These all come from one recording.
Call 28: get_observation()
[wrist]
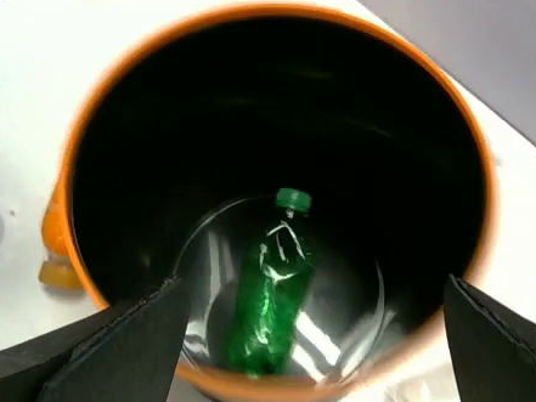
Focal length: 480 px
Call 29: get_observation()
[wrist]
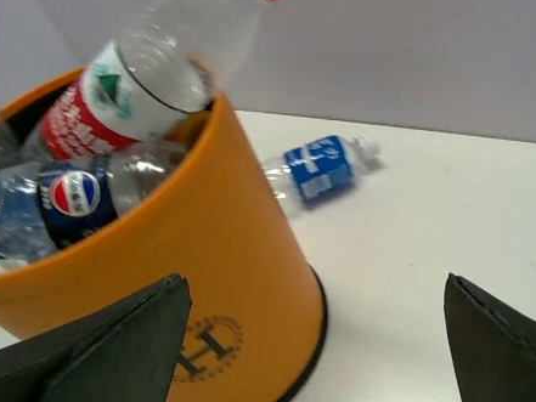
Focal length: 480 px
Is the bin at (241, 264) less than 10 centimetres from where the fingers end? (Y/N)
N

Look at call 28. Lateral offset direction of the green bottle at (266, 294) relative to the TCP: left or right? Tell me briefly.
The green bottle at (266, 294)? left.

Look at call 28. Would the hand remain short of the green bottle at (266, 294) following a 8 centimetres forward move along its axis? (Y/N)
Y

